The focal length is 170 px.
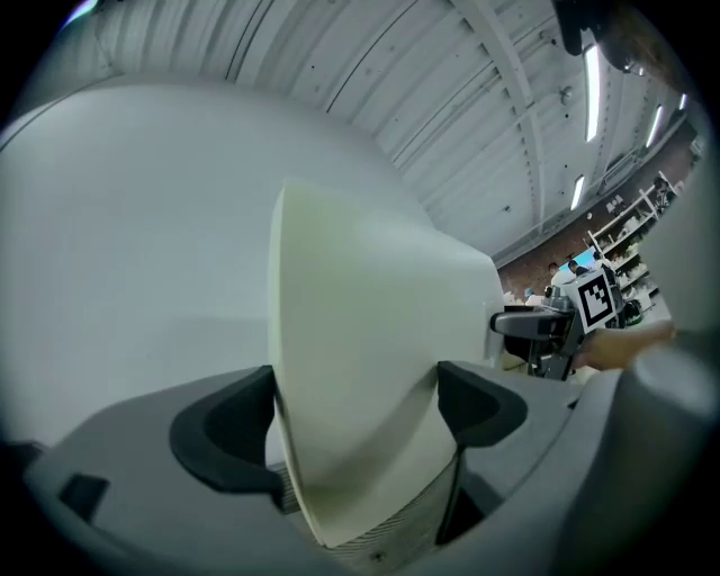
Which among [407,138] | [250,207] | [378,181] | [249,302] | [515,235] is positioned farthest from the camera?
[515,235]

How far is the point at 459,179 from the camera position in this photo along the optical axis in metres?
1.880

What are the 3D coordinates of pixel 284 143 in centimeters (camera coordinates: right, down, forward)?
(-26.5, -49.5, 45.2)

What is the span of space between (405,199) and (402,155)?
1.234 metres

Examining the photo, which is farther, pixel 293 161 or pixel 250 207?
pixel 293 161

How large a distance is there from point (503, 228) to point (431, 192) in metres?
2.625

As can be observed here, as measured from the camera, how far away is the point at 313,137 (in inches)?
23.24

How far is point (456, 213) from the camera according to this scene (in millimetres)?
2508

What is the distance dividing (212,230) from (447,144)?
2.223 metres

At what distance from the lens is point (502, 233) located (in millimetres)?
3365

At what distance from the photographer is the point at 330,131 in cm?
75.4

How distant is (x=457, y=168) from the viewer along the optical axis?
1.710 m

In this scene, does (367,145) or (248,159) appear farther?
(367,145)

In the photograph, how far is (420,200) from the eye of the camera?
2155 mm

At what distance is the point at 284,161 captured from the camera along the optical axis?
40.5 cm

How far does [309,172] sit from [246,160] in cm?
18.4

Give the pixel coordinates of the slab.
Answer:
(361, 383)

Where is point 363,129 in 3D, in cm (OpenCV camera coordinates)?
(2.6, -140.8, 120.0)
